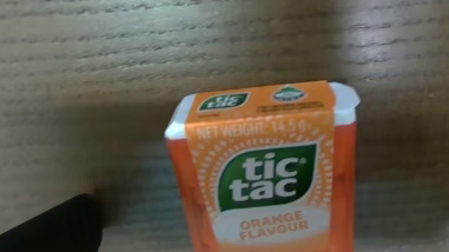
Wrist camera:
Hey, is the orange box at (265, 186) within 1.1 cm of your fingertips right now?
No.
